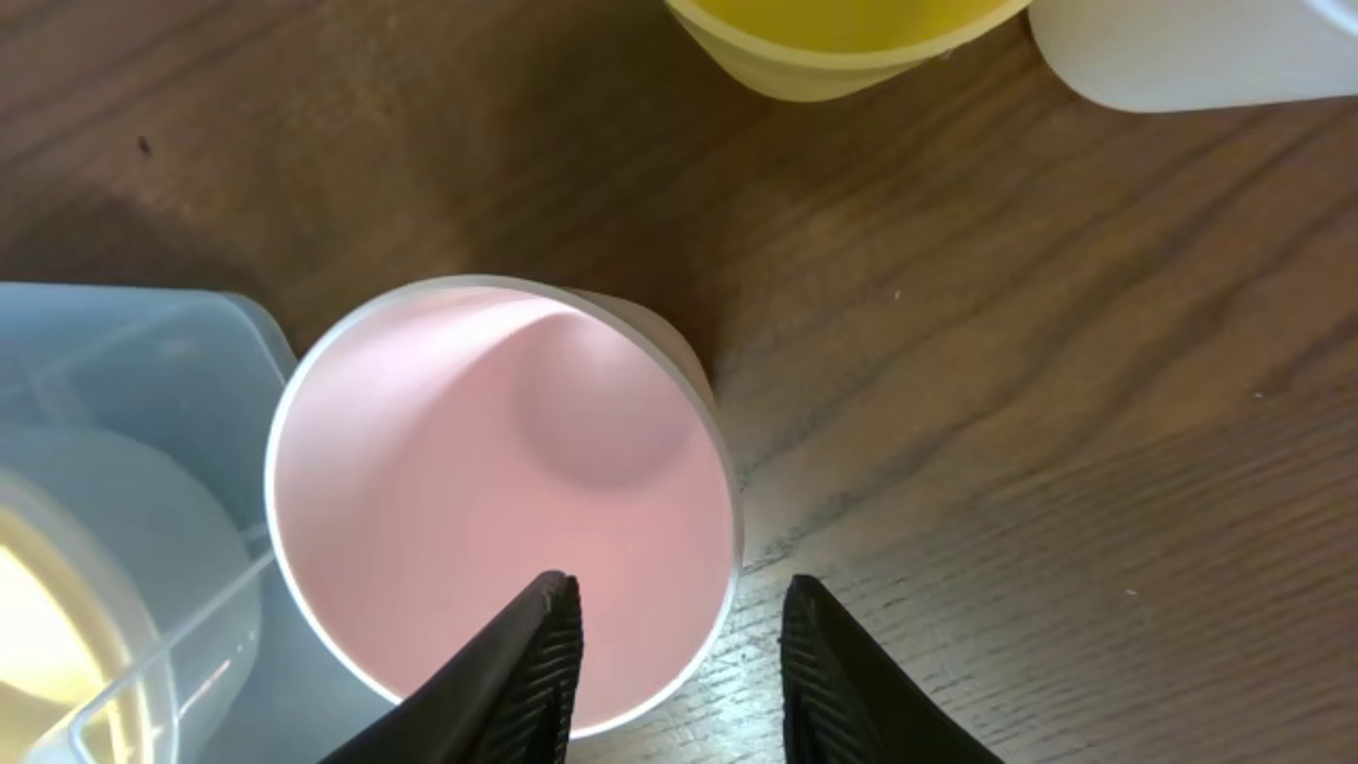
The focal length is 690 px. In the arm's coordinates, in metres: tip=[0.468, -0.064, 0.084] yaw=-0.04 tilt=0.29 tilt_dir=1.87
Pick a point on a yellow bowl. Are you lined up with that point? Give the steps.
Yellow bowl: at (794, 66)
Spot straight below the gripper: (684, 570)
Offset right in the picture: about 0.015 m
Offset up in the picture: about 0.077 m
Picture right, in the arm's axes = (cos(yaw), sin(yaw)) = (cos(-0.04), sin(-0.04)) = (0.999, -0.040)
Picture up, in the arm's axes = (-sin(yaw), cos(yaw)) = (0.040, 0.999)
Move = offset right * picture right + offset up * picture up = 0.015 * (0.999, -0.040) + 0.077 * (0.040, 0.999) = (0.018, 0.076) m
Goal = tip + move = (0.468, -0.064) + (0.018, 0.076) = (0.486, 0.012) m
Length of the move = sqrt(0.018^2 + 0.076^2) = 0.078 m
Lined up (within 0.02 m)? 0.078 >= 0.02, so no
